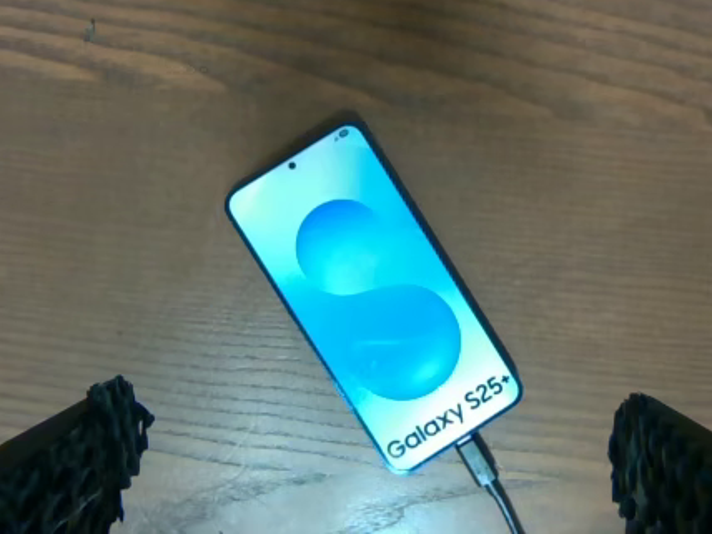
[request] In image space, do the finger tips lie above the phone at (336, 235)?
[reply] no
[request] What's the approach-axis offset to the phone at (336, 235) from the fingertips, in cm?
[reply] 15.4 centimeters
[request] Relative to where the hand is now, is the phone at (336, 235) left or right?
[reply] left
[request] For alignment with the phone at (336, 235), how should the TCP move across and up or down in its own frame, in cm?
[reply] left: 1.8 centimeters, down: 3.8 centimeters
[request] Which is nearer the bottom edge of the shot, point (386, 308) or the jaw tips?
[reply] the jaw tips
